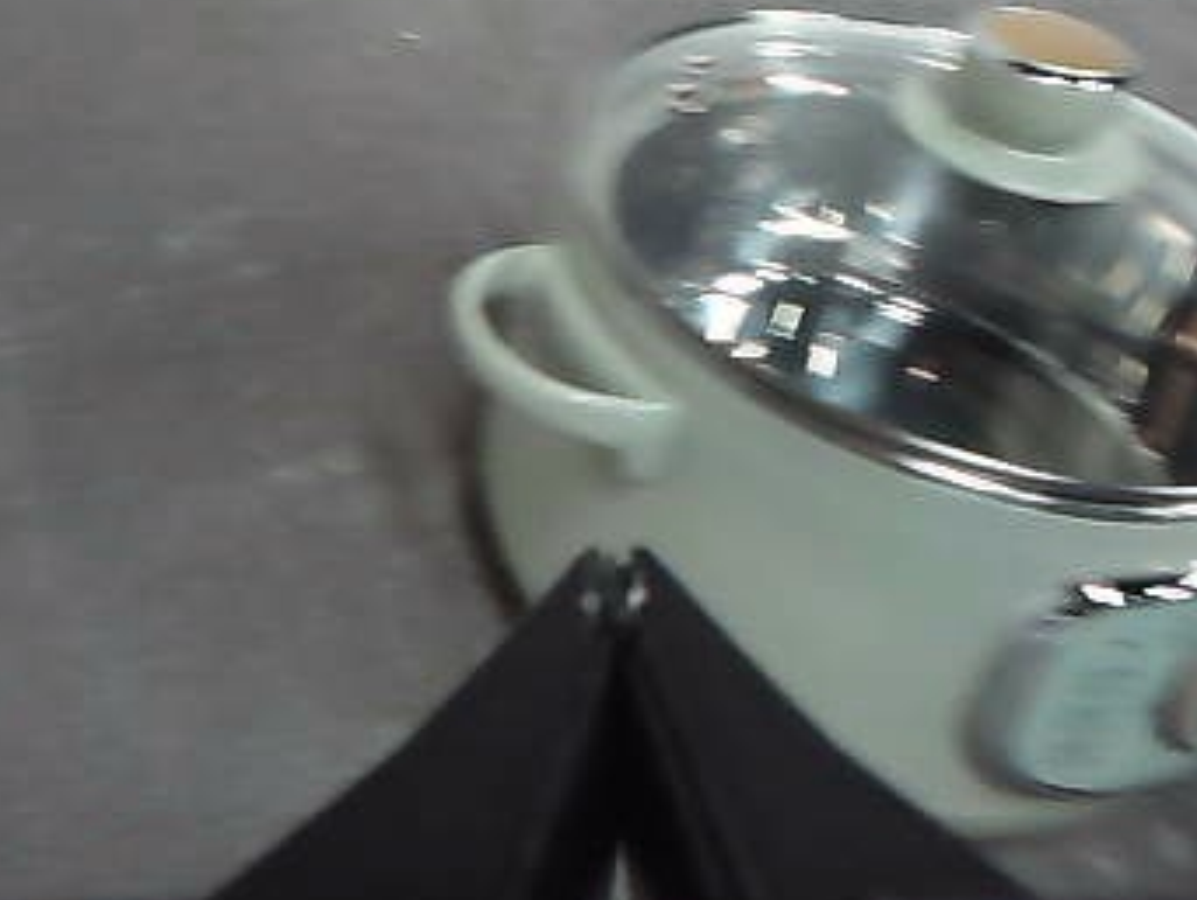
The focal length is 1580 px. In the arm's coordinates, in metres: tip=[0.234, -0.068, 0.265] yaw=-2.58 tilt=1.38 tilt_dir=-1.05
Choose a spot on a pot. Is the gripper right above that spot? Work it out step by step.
Pot: pixel (943, 460)
Where the gripper would land: below the picture
Offset right in the picture ~ 0.095 m
Offset up in the picture ~ 0.181 m
Picture right, in the arm's axes = (cos(yaw), sin(yaw)) = (cos(-2.58), sin(-2.58)) = (-0.846, -0.533)
Picture up, in the arm's axes = (-sin(yaw), cos(yaw)) = (0.533, -0.846)
Move = offset right * picture right + offset up * picture up = 0.095 * (-0.846, -0.533) + 0.181 * (0.533, -0.846) = (0.016, -0.204) m
Target = tip + move = (0.234, -0.068) + (0.016, -0.204) = (0.250, -0.272) m
Distance to move = sqrt(0.016**2 + (-0.204)**2) = 0.205 m
Lined up (within 0.02 m)? 0.205 >= 0.02, so no
